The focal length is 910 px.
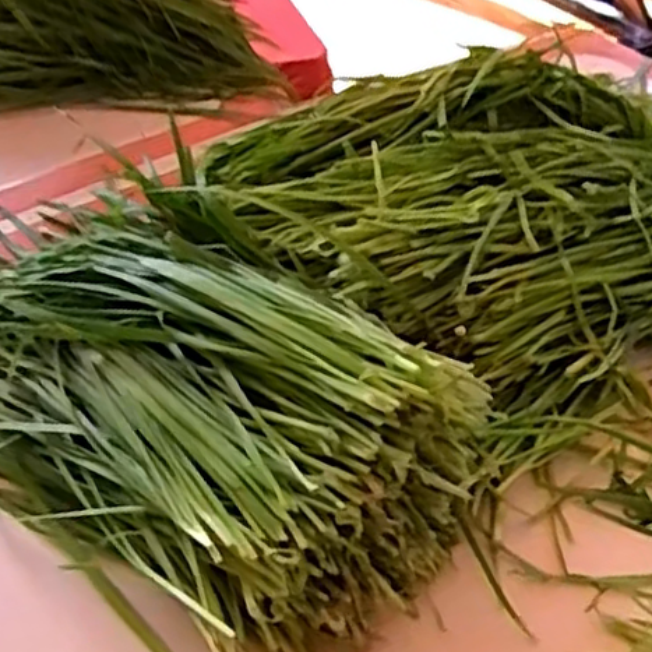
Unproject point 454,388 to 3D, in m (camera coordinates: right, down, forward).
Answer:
(0.058, 0.029, 0.407)

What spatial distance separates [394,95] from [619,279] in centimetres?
20.6

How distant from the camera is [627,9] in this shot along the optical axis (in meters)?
2.550

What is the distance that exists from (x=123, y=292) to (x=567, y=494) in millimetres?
252

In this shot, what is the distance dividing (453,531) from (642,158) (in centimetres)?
32.8

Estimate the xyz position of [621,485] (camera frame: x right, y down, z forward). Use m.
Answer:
(0.160, 0.086, 0.476)

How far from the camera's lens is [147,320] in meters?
0.447

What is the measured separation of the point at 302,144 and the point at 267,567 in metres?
0.336

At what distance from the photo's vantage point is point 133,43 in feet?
2.493

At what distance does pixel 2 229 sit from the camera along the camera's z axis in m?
0.623

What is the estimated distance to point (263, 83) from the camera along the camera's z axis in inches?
30.29

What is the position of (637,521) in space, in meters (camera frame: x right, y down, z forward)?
(0.165, 0.104, 0.464)

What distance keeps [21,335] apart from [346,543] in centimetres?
21.9

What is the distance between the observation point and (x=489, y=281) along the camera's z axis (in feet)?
1.706

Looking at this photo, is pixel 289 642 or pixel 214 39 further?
pixel 214 39

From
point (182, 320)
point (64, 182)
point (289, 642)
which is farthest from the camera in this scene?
point (64, 182)

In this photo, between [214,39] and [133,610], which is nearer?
[133,610]

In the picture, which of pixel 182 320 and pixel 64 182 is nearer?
pixel 182 320

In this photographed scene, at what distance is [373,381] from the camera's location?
374 mm

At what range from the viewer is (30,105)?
0.727 metres

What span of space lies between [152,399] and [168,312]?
0.142 ft

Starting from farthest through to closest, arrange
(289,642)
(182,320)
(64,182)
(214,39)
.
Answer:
(214,39) > (64,182) > (182,320) > (289,642)

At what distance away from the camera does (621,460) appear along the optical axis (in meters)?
0.486
